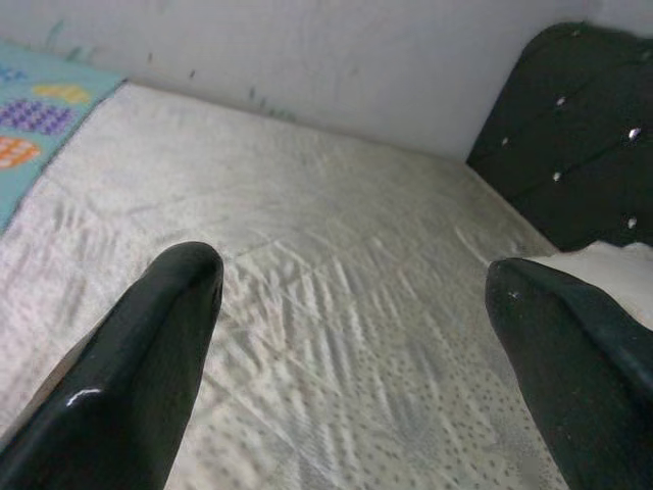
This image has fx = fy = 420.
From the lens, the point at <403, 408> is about 53.3 cm away.
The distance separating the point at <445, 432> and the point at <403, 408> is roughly 5.8 cm.
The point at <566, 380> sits 7.2 cm from the camera.
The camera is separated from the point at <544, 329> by 7.8 cm.
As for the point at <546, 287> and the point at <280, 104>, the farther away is the point at <280, 104>.
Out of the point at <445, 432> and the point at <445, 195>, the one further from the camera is the point at <445, 195>.
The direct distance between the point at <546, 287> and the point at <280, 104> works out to 132.2 cm.
